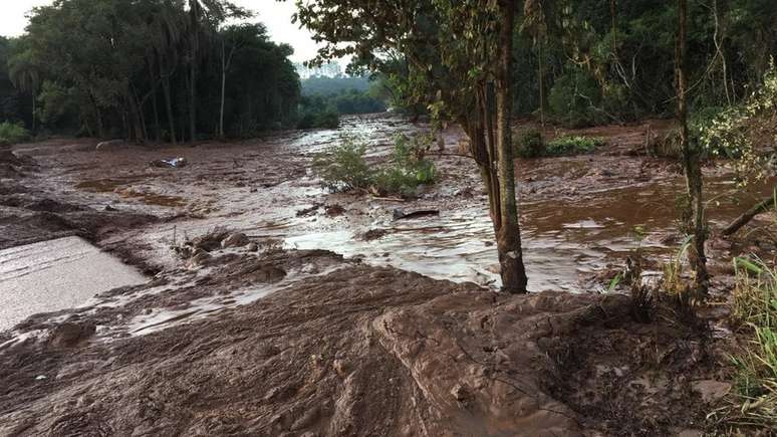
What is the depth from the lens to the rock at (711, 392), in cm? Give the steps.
Edges: (692, 388), (731, 388)
True span parallel to the image plane ≈ 17.2 cm
Span in the image = 731 - 692 = 39 px
Focal length ≈ 560 px
Distance = focal length · true span / span in the image = 560 · 17.2 / 39 = 247.0 cm
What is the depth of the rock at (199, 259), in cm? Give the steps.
Edges: (187, 266), (211, 255)
True span parallel to the image plane ≈ 28.2 cm
Span in the image = √((211 - 187)² + (266 - 255)²) = 26 px
Distance = focal length · true span / span in the image = 560 · 28.2 / 26 = 607.4 cm
